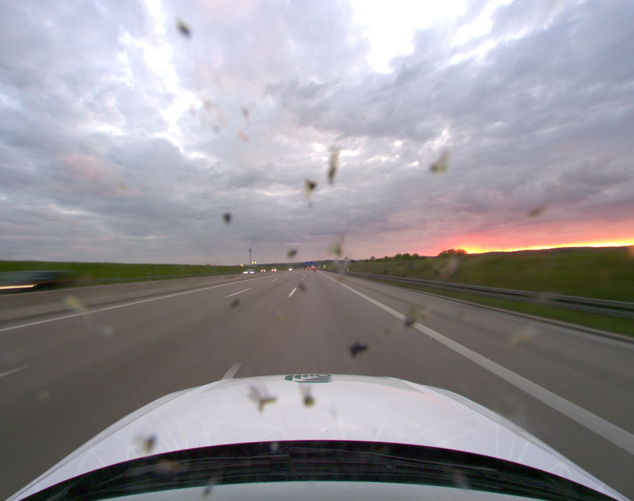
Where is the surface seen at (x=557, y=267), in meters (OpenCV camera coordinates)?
(9.30, 0.70, 11.66)

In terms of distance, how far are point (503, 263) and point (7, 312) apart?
20841mm

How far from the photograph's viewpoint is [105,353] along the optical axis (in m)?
5.02

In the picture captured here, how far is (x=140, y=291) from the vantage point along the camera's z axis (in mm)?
15676

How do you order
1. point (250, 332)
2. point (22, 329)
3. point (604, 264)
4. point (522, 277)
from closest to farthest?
point (250, 332), point (22, 329), point (604, 264), point (522, 277)

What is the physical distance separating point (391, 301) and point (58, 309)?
12.9m

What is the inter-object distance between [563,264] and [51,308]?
19.3m

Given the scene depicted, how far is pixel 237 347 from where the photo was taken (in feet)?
17.7

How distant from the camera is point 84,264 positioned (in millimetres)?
42410

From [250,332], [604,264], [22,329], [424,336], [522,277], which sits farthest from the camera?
[522,277]

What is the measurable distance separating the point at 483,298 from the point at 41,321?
1522cm

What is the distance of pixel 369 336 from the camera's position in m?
6.08

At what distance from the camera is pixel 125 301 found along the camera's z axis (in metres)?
13.6

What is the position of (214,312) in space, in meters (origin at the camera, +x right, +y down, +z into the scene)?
(-3.56, 2.12, 9.65)

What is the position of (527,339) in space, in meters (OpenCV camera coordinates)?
(4.10, 1.73, 5.76)

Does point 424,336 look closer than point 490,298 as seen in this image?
Yes

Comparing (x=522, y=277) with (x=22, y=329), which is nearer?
(x=22, y=329)

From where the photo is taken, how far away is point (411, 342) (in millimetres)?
5496

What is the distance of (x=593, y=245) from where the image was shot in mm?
11442

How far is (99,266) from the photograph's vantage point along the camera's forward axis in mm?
44910

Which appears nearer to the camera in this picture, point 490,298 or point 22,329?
point 22,329

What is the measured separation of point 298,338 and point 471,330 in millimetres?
3927

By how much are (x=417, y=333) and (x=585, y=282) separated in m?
7.75
